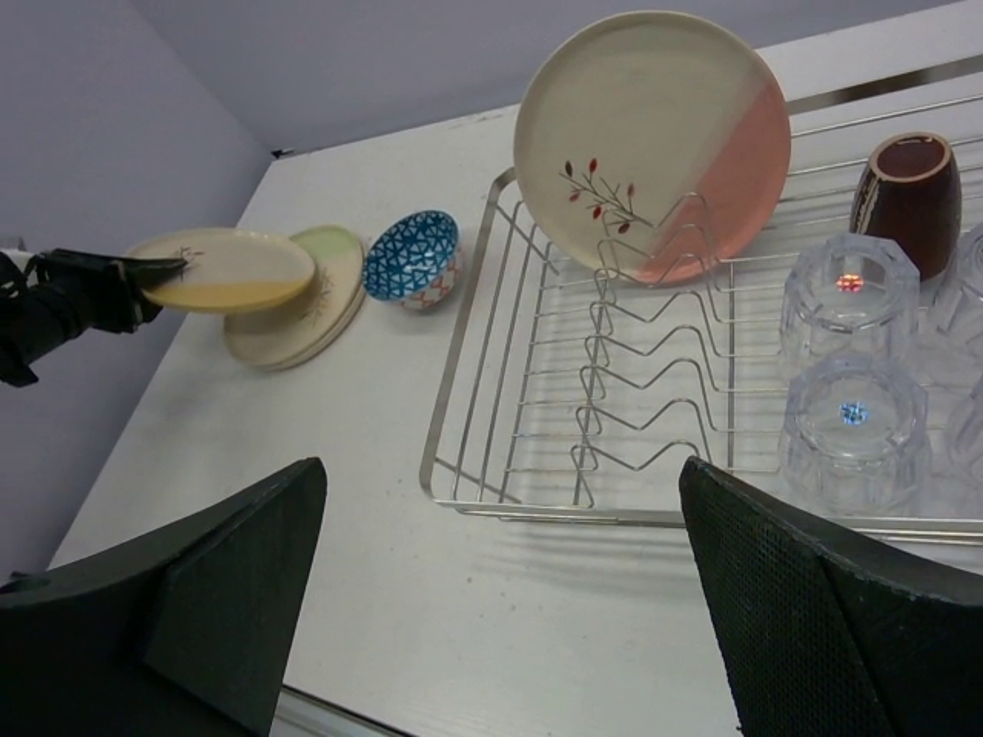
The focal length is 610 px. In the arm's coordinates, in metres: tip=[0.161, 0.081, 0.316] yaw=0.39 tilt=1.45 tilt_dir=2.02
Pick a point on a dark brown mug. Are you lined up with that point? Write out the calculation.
Dark brown mug: pixel (910, 191)
Going straight down, the gripper lands at: (713, 635)
Gap right in the image ~ 0.170 m
Gap up in the image ~ 0.217 m
Image right, in the arm's axes = (cos(yaw), sin(yaw)) = (cos(0.39), sin(0.39)) = (0.925, 0.380)
Image up, in the arm's axes = (-sin(yaw), cos(yaw)) = (-0.380, 0.925)
Move = gap right * image right + gap up * image up = 0.170 * (0.925, 0.380) + 0.217 * (-0.380, 0.925) = (0.075, 0.265) m
New position = tip + move = (0.161, 0.081) + (0.075, 0.265) = (0.236, 0.346) m
Length of the move = sqrt(0.075**2 + 0.265**2) = 0.275 m
Lined up (within 0.02 m)? 0.275 >= 0.02, so no
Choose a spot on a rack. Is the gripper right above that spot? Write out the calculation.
Rack: pixel (589, 380)
Going straight down, the gripper lands at: (713, 635)
Gap right in the image ~ -0.067 m
Gap up in the image ~ 0.206 m
Image right, in the arm's axes = (cos(yaw), sin(yaw)) = (cos(0.39), sin(0.39)) = (0.925, 0.380)
Image up, in the arm's axes = (-sin(yaw), cos(yaw)) = (-0.380, 0.925)
Move = gap right * image right + gap up * image up = -0.067 * (0.925, 0.380) + 0.206 * (-0.380, 0.925) = (-0.140, 0.165) m
New position = tip + move = (0.161, 0.081) + (-0.140, 0.165) = (0.021, 0.246) m
Length of the move = sqrt((-0.140)**2 + 0.165**2) = 0.216 m
Lined up (within 0.02 m)? 0.216 >= 0.02, so no
